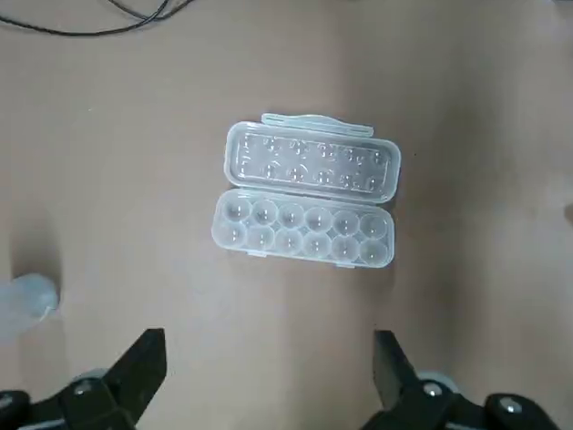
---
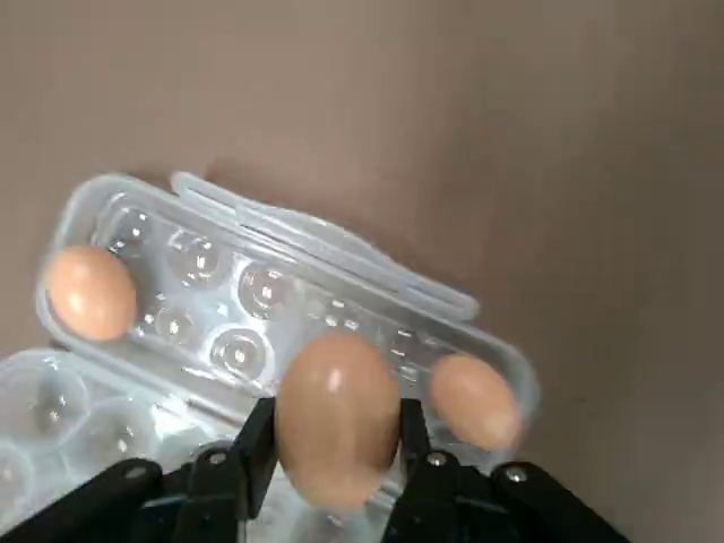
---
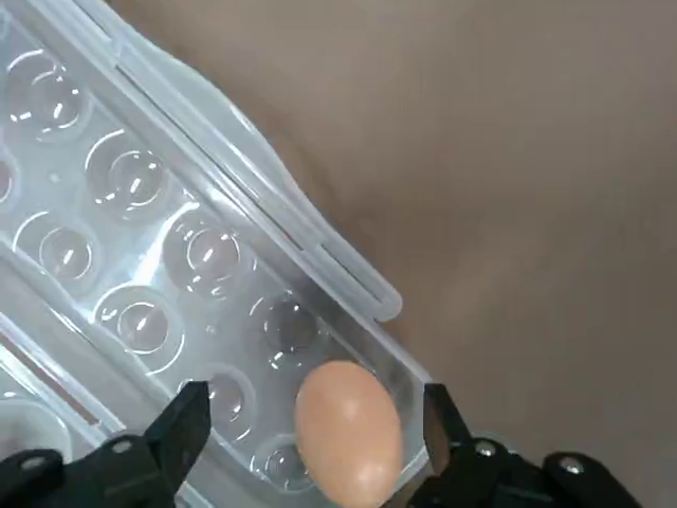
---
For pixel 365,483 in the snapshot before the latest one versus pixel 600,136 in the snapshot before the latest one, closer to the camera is pixel 365,483 in the snapshot before the latest one.
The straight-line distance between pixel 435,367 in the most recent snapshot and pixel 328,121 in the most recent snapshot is 12.1 cm.
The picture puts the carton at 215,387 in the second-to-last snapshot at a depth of 28.6 cm.
